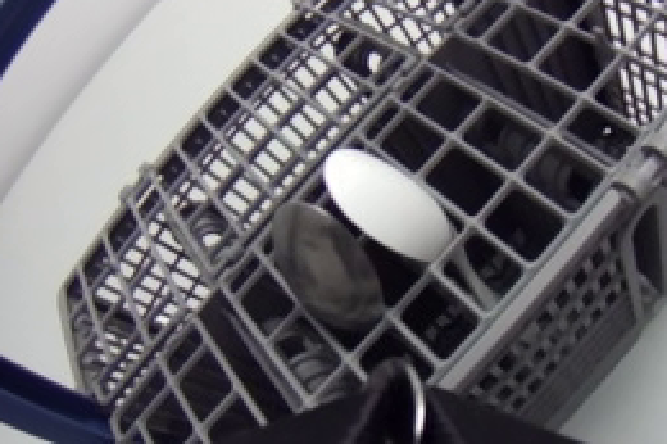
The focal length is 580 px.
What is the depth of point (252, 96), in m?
0.191
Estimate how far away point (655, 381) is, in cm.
21.1
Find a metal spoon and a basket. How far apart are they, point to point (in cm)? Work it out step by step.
Metal spoon: pixel (321, 263), depth ~ 12.6 cm
Basket: pixel (522, 65), depth ~ 14.5 cm
Offset in the image plane ~ 7.1 cm
Depth offset = 14.5 - 12.6 = 1.9 cm
Straight-line distance = sqrt(offset in the image plane**2 + depth offset**2) = sqrt(7.1**2 + 1.9**2) = 7.3 cm
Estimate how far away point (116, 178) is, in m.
0.442
